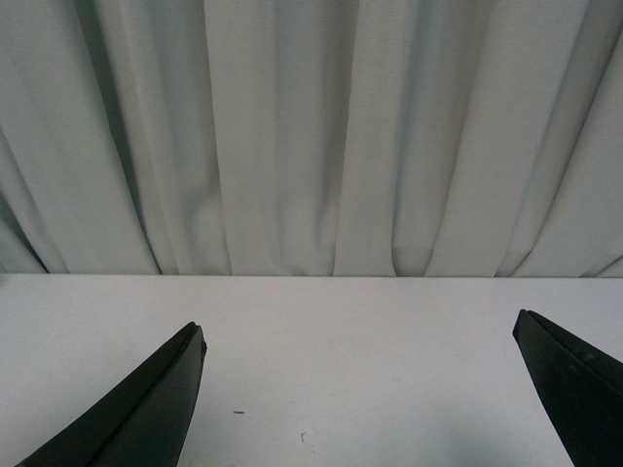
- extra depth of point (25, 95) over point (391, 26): 0.057 m
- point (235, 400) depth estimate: 0.386 m
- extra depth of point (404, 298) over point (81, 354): 0.076 m
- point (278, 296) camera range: 0.522 m
